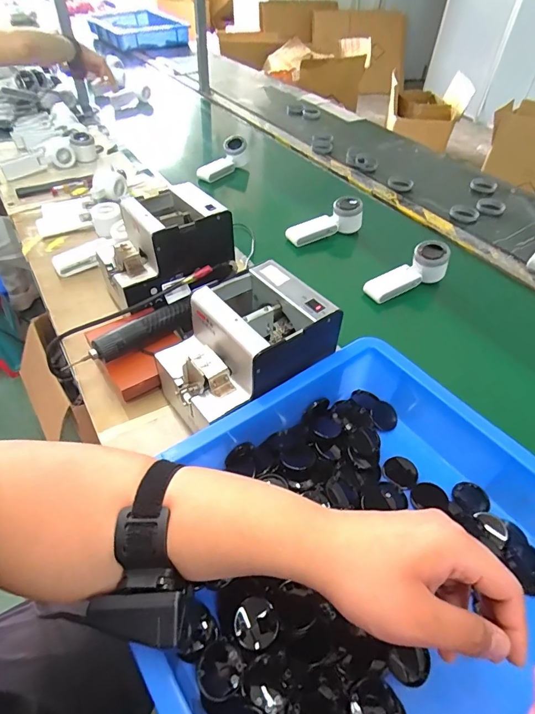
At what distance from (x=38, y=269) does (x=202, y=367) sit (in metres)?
0.459

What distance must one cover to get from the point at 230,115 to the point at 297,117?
25.3 cm

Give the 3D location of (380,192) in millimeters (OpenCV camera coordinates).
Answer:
(274, -398, 993)

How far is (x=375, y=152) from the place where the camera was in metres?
1.203

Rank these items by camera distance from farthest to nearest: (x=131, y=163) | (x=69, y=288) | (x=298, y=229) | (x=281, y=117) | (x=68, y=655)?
(x=281, y=117)
(x=131, y=163)
(x=298, y=229)
(x=69, y=288)
(x=68, y=655)

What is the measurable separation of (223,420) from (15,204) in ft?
2.624

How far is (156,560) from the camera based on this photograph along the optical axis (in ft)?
0.900

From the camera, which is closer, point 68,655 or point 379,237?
point 68,655

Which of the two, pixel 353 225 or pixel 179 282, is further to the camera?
pixel 353 225

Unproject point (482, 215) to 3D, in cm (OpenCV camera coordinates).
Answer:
(48.6, -31.9, 92.3)

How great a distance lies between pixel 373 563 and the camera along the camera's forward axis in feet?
0.801

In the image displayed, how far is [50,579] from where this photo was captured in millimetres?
280

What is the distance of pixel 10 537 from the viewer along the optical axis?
0.277m

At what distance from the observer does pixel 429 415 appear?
0.483 metres

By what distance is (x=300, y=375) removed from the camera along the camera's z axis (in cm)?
46.6

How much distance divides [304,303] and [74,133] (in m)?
0.910

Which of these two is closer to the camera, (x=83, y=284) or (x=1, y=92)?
(x=83, y=284)

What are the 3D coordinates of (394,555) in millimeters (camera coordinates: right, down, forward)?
(76, 118, 244)

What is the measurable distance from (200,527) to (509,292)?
2.365 feet

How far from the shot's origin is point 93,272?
2.393 feet

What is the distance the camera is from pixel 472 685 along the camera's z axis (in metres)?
0.329

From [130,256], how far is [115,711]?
0.564 m

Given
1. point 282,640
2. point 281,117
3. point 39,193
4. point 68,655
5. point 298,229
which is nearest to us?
point 282,640
